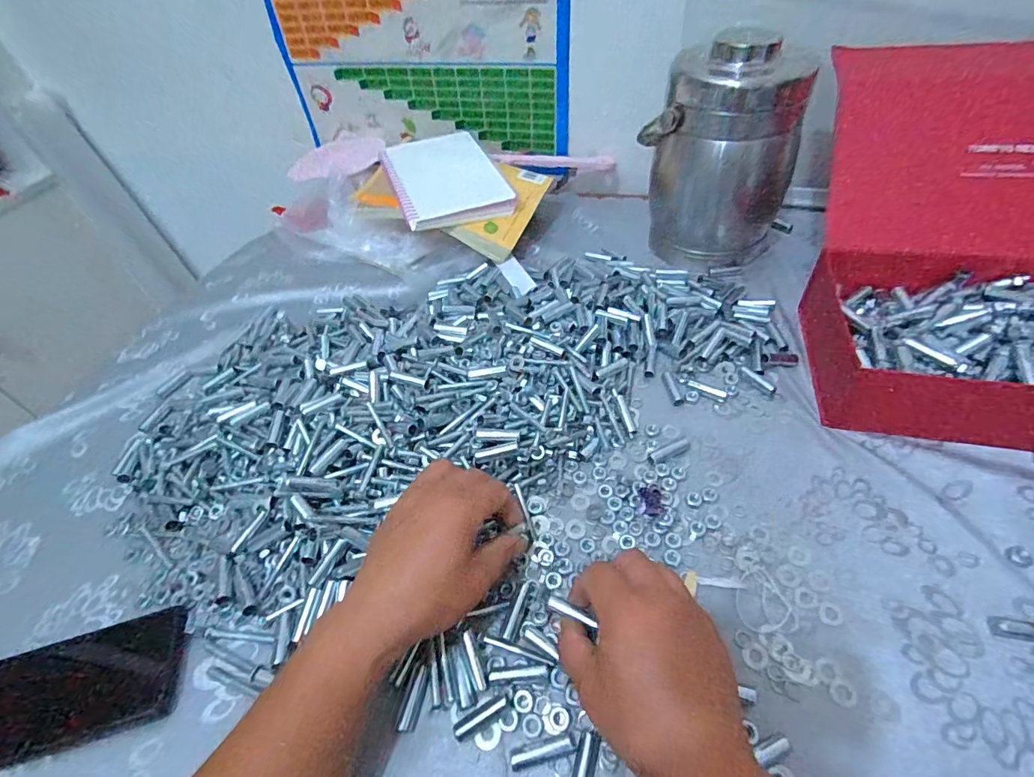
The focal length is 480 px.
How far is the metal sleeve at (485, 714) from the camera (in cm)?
31.1
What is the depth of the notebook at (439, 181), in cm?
69.1
